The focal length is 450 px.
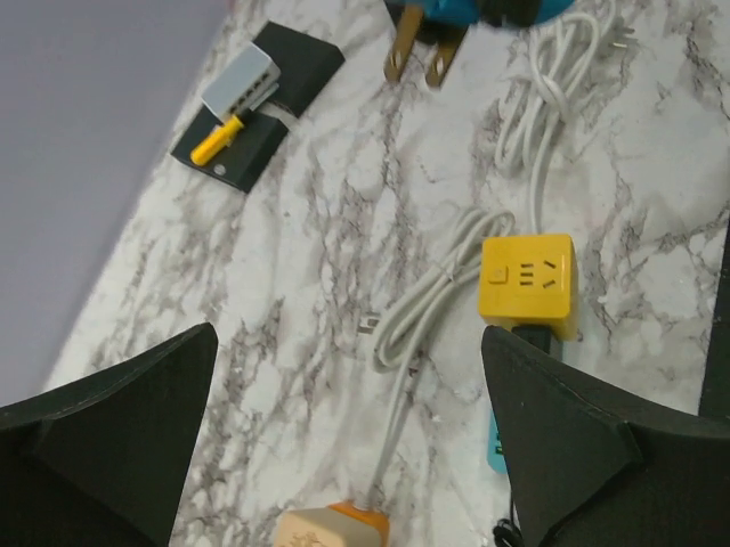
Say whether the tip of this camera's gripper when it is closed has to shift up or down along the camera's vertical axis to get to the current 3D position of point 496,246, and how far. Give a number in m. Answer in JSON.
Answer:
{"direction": "up", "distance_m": 0.042}

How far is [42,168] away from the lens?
56.8 cm

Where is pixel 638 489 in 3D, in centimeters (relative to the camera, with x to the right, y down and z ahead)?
(3.9, 3.0, 6.4)

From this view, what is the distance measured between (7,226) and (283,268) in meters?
0.36

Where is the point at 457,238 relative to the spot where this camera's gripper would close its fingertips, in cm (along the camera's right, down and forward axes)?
(8.5, -5.4, 24.2)

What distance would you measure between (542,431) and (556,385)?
0.01 metres

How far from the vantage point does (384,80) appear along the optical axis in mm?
540

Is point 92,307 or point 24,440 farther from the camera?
point 92,307

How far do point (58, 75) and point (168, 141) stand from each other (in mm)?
159

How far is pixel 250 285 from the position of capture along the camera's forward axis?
0.52 meters

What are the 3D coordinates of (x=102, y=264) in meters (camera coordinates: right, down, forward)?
(-0.391, -0.021, 0.650)

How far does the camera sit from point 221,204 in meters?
0.58

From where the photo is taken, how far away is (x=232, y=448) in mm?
451

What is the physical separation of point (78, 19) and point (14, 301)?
0.37m

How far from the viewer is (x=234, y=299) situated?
1.702 ft

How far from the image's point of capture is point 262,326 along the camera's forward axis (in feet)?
1.60

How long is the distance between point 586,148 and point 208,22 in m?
0.64

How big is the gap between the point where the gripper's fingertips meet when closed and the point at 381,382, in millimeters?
272

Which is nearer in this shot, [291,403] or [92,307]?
[291,403]

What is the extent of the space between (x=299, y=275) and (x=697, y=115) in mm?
398

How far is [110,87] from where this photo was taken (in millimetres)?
619

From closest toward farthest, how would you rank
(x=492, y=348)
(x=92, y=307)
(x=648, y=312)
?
(x=492, y=348)
(x=648, y=312)
(x=92, y=307)

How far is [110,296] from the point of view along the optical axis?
61.5cm

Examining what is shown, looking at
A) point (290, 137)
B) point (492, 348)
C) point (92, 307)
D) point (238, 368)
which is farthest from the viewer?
point (92, 307)

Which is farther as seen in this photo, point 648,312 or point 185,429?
point 648,312

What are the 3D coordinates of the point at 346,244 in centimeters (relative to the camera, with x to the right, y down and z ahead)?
(-2.4, -3.7, 47.9)

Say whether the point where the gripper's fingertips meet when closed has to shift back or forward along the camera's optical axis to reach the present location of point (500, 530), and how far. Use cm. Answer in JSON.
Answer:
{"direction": "forward", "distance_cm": 16.7}
